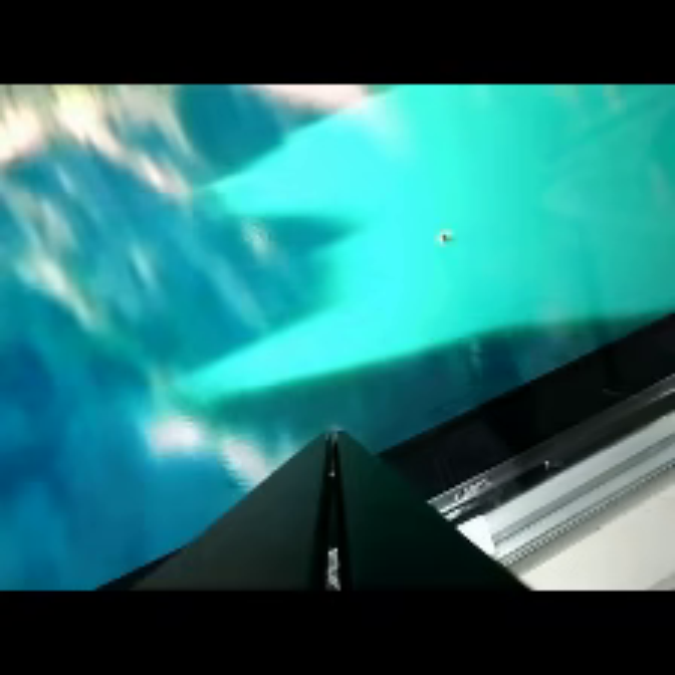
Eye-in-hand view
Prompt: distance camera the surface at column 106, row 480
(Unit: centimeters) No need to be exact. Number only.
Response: 36

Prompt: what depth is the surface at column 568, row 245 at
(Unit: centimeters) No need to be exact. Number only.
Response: 45

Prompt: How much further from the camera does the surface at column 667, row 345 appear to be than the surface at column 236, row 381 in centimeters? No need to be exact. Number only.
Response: 10

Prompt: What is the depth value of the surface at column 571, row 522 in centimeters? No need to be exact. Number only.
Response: 47

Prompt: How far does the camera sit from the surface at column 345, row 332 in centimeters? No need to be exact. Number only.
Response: 40

